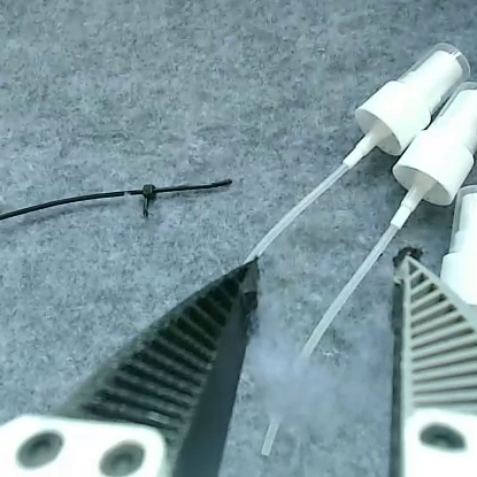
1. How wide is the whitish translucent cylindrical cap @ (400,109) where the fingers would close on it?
18 millimetres
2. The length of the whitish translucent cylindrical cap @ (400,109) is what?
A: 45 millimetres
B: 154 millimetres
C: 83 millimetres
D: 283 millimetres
A
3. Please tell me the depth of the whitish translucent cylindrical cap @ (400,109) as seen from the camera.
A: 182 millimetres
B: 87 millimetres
A
